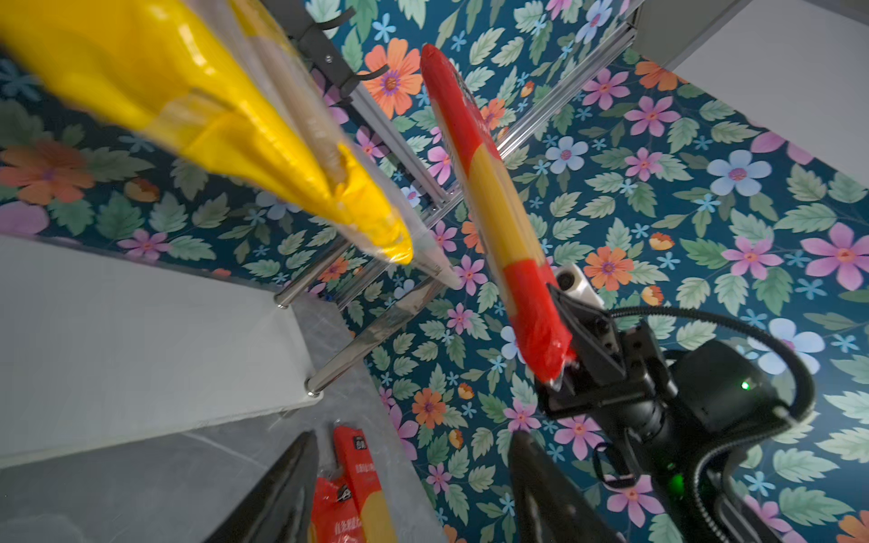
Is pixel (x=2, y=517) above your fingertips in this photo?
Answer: No.
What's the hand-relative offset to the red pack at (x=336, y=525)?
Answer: 105mm left, 374mm down and 162mm forward, relative to the hand.
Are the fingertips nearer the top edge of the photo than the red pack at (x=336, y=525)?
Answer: Yes.
